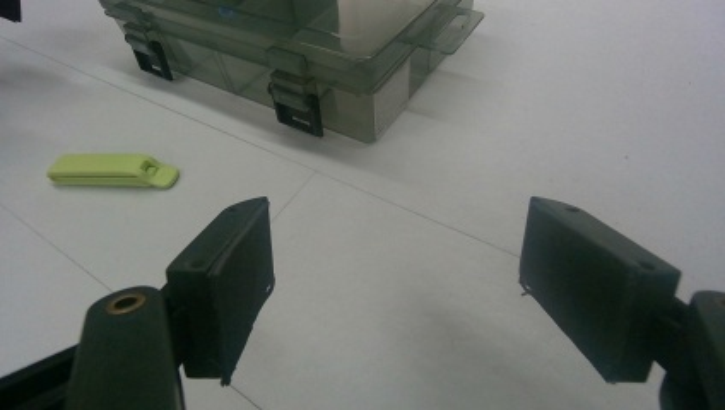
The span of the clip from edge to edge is 0.6 inches.
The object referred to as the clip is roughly 2.5 inches long.
